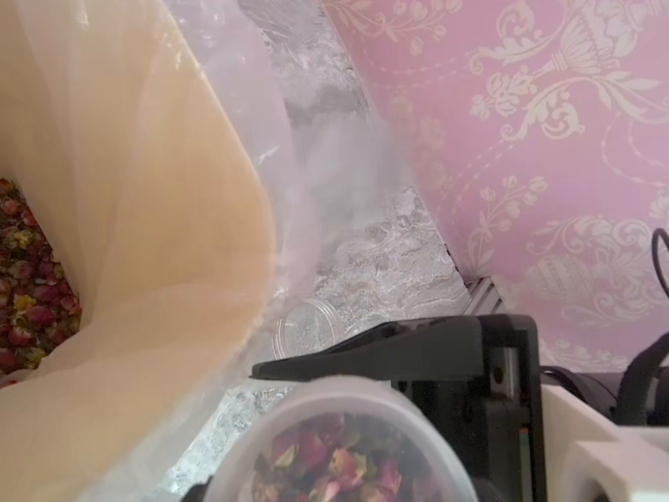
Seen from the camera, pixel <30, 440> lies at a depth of 11.9 centimeters.
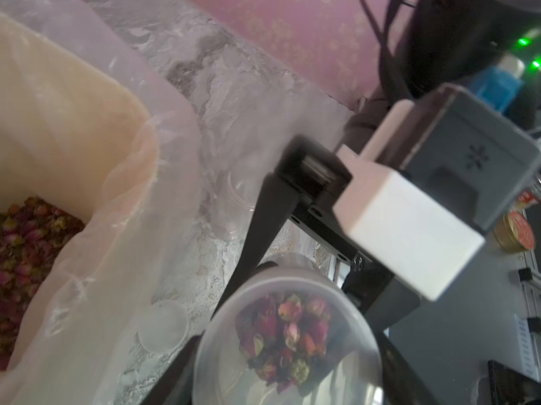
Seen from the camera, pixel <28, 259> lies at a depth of 30.5 centimeters.
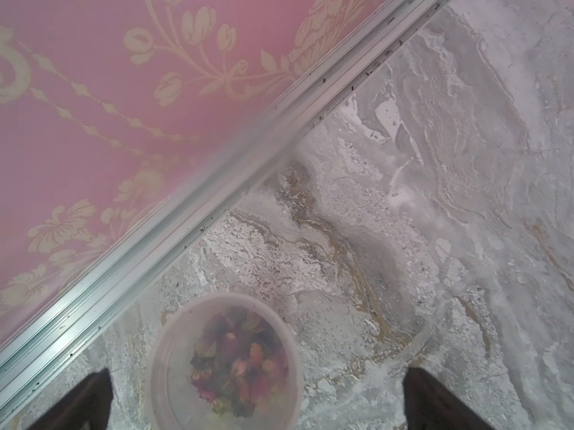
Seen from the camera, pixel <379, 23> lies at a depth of 34.3 centimeters.
